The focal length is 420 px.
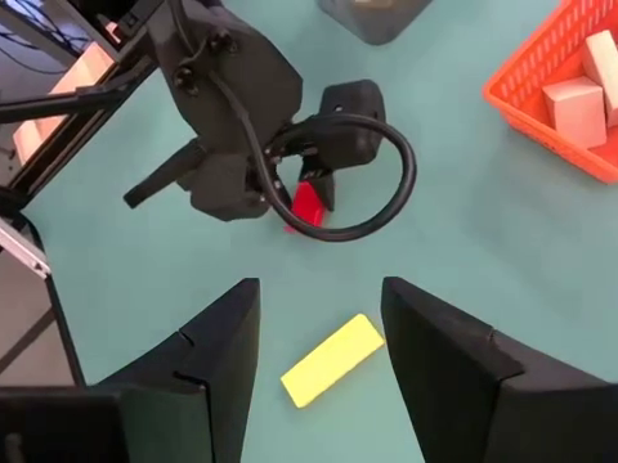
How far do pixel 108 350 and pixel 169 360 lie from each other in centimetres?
47.2

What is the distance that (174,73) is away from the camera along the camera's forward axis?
20.4 centimetres

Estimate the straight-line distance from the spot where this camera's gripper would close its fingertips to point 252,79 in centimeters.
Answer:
14.4

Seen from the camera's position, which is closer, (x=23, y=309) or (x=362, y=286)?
(x=362, y=286)

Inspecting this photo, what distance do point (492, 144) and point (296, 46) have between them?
0.787ft

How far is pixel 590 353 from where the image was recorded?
28.6 cm

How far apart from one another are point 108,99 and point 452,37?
0.431 metres

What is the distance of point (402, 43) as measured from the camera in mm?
408

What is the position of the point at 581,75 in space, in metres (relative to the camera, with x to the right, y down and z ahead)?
(0.209, -0.120, 0.328)

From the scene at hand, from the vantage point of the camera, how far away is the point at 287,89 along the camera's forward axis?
22.3 centimetres

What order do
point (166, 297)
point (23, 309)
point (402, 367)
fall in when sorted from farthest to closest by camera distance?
1. point (23, 309)
2. point (166, 297)
3. point (402, 367)

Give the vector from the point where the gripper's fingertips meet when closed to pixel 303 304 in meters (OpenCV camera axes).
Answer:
(-0.011, 0.048, 0.273)

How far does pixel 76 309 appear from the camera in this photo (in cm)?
51.1

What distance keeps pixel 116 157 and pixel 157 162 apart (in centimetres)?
7.9

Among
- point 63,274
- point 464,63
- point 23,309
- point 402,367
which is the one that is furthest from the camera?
point 23,309

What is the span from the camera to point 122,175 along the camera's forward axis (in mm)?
533

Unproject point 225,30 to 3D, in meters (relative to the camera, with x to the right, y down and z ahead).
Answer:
(-0.040, -0.097, 0.199)

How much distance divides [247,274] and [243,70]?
0.243 meters

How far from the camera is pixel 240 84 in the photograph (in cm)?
21.1

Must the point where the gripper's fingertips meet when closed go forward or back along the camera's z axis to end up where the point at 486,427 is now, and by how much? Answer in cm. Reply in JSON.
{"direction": "back", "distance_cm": 4.6}

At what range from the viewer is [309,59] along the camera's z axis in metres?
0.450

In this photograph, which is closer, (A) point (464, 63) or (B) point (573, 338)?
(B) point (573, 338)

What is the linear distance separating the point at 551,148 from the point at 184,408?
344 millimetres

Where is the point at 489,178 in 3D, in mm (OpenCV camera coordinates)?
(145, -43, 342)

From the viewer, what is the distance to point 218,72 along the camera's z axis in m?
0.205

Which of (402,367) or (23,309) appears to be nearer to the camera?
(402,367)

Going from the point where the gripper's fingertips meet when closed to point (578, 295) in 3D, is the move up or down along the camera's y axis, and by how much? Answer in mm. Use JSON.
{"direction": "down", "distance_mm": 26}
